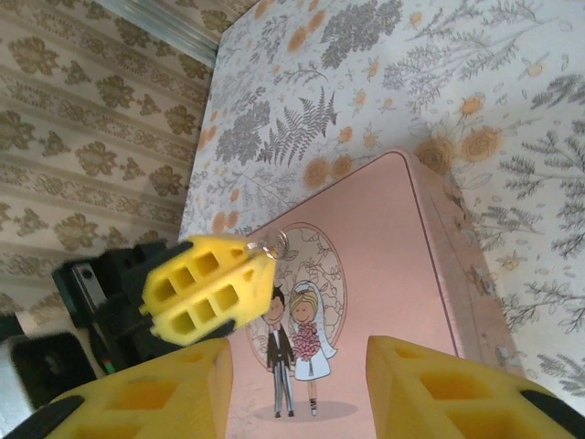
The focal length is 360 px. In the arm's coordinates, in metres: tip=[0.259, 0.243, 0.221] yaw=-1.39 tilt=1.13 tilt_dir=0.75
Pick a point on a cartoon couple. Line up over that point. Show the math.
Cartoon couple: pixel (312, 351)
Where the gripper would land: (551, 364)
Offset right in the picture: about -0.120 m
Offset up in the picture: about 0.013 m
Picture right, in the arm's axes = (cos(yaw), sin(yaw)) = (cos(-1.39), sin(-1.39)) = (0.180, -0.984)
Picture up, in the arm's axes = (-sin(yaw), cos(yaw)) = (0.984, 0.180)
Move = offset right * picture right + offset up * picture up = -0.120 * (0.180, -0.984) + 0.013 * (0.984, 0.180) = (-0.009, 0.120) m
Goal = tip + move = (0.259, 0.243) + (-0.009, 0.120) = (0.250, 0.363) m
Distance to move = sqrt((-0.009)^2 + 0.120^2) = 0.120 m
Lined up before moving (within 0.02 m)? 0.120 >= 0.02, so no
